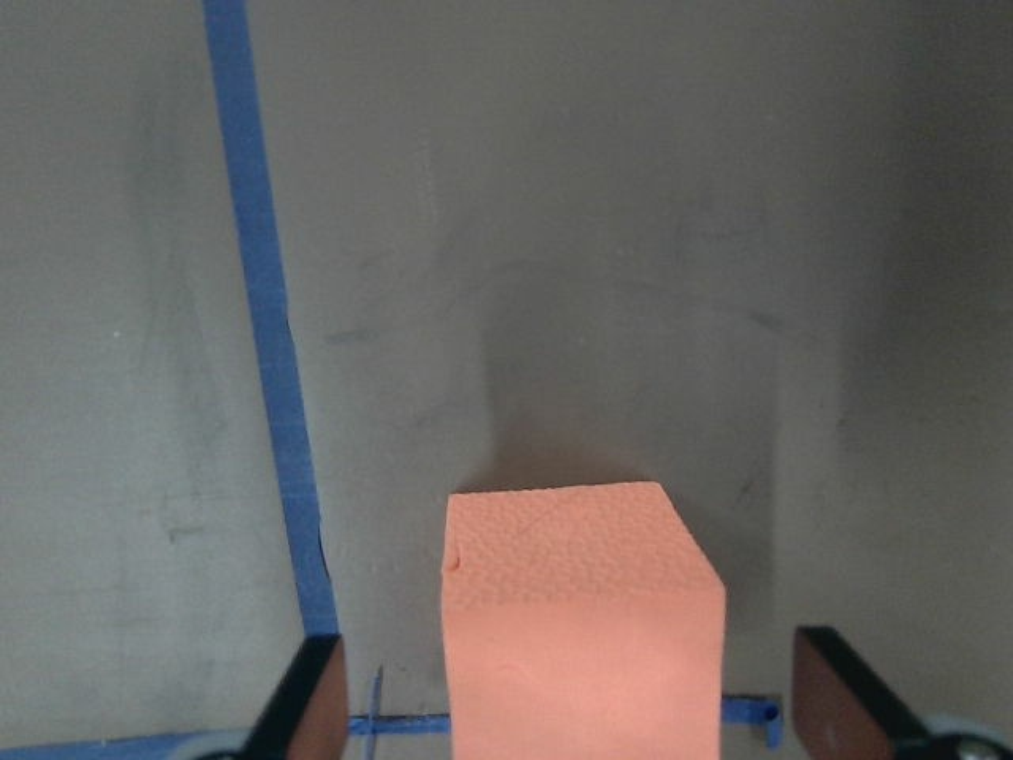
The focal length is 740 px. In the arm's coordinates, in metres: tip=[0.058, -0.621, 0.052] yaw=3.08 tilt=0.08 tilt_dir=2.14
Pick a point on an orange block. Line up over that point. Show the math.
Orange block: pixel (576, 626)
Spot straight below the gripper: (564, 647)
Error right in the picture: about 0.001 m
Error up in the picture: about 0.010 m
Picture right, in the arm's axes = (cos(yaw), sin(yaw)) = (cos(3.08), sin(3.08)) = (-0.998, 0.062)
Picture up, in the arm's axes = (-sin(yaw), cos(yaw)) = (-0.062, -0.998)
Move = error right * picture right + error up * picture up = 0.001 * (-0.998, 0.062) + 0.010 * (-0.062, -0.998) = (-0.002, -0.010) m
New position = tip + move = (0.058, -0.621) + (-0.002, -0.010) = (0.056, -0.631) m
Length of the move = sqrt((-0.002)^2 + (-0.010)^2) = 0.010 m
Lined up to begin with (within 0.02 m)? 0.010 < 0.02, so yes
